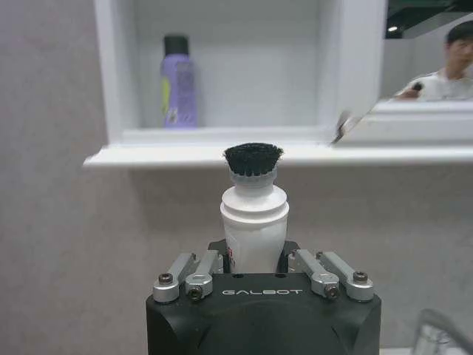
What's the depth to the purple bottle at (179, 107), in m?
0.386 metres
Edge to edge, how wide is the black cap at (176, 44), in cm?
3.1 centimetres
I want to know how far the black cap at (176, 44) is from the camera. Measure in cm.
37.7 centimetres
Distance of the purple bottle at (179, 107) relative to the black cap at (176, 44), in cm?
8.2 centimetres
